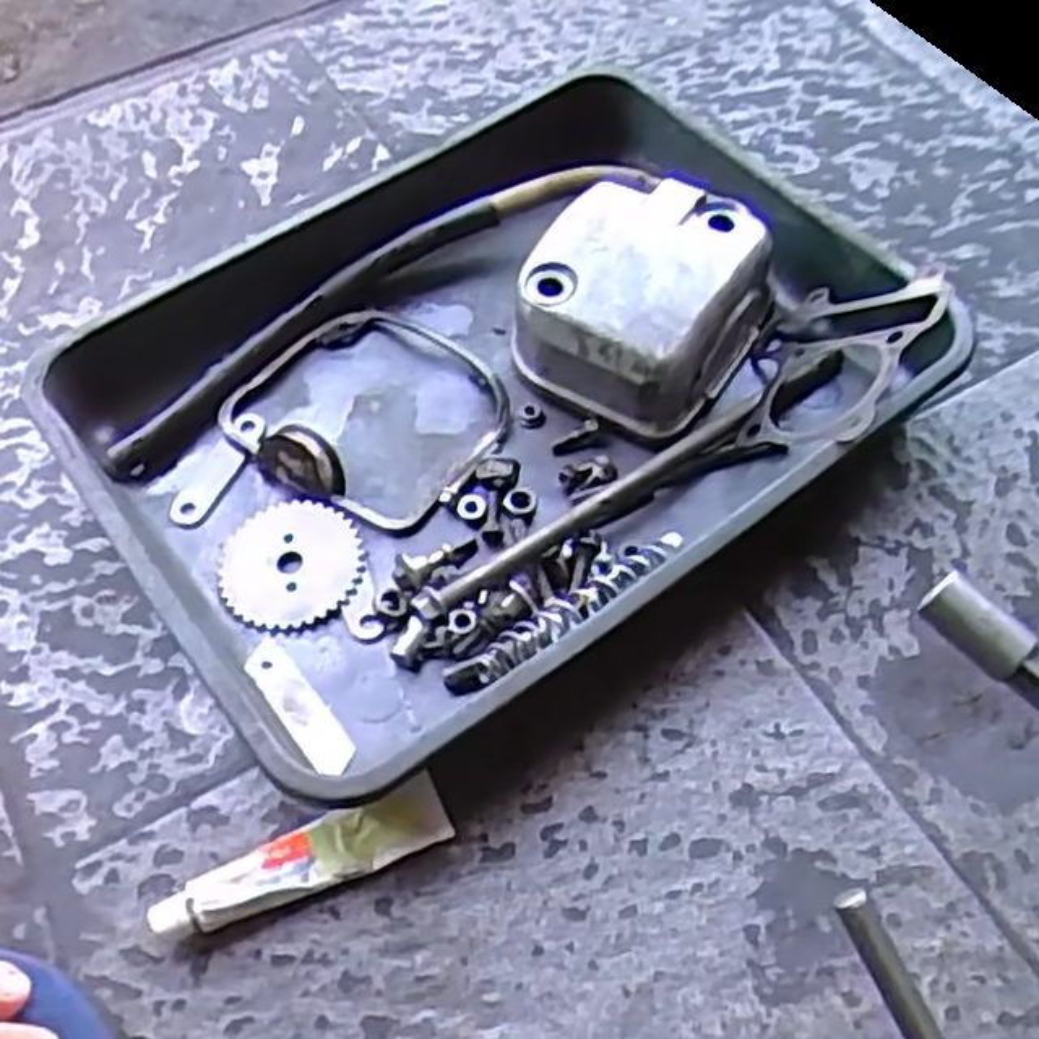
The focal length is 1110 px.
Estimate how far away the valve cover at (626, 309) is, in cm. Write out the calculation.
Edges: (695, 186), (583, 410)
Actual size ≈ 12.1 cm
Size in pixels = √((695 - 583)² + (410 - 186)²) = 250 px
Depth = focal length · actual size / size in pixels = 1110 · 12.1 / 250 = 53.7 cm
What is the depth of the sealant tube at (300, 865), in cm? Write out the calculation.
Edges: (150, 932), (441, 801)
Actual size ≈ 12.0 cm
Size in pixels = √((441 - 150)² + (932 - 801)²) = 319 px
Depth = focal length · actual size / size in pixels = 1110 · 12.0 / 319 = 41.8 cm
